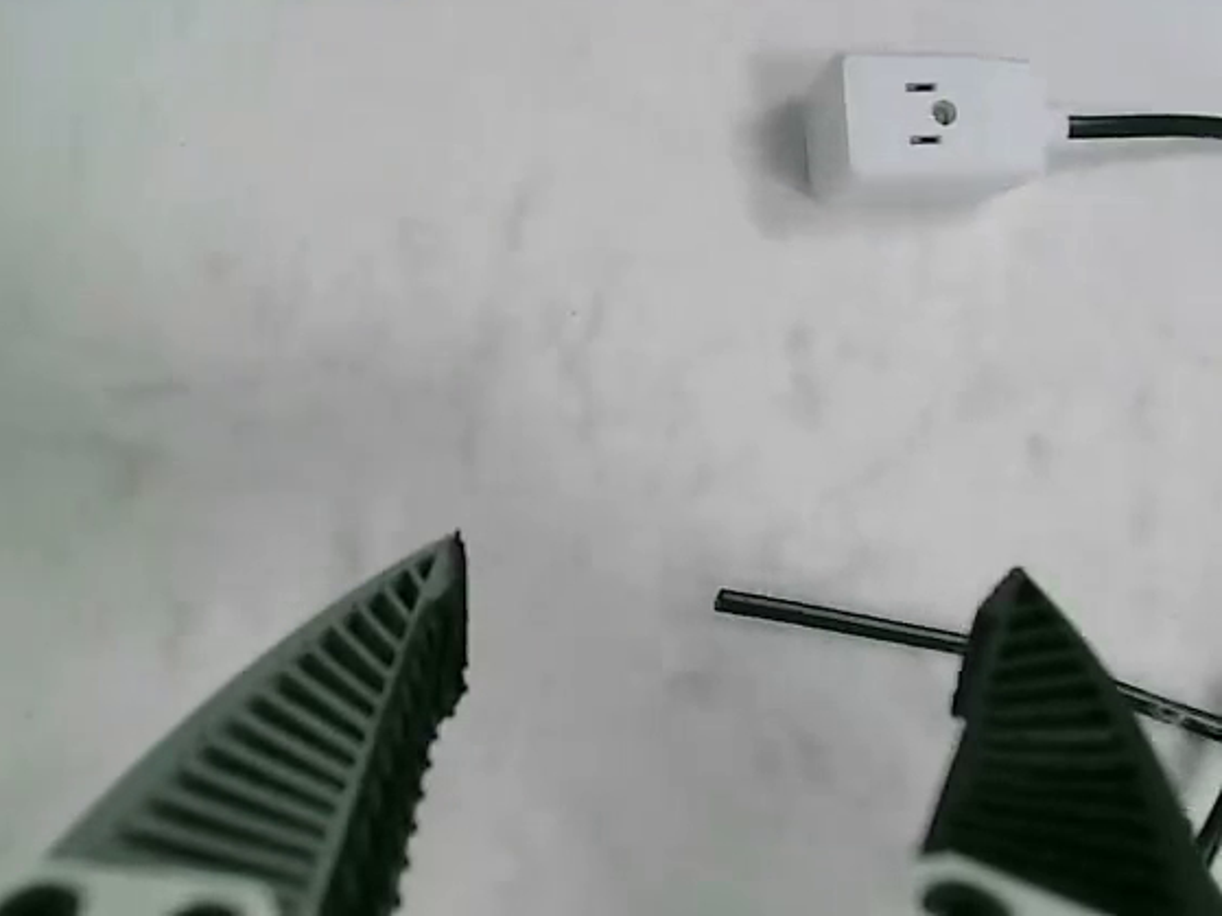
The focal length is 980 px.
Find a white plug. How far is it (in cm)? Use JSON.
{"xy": [903, 130], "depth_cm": 21.9}
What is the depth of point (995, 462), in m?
0.230
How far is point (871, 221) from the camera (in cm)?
23.9
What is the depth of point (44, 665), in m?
0.203
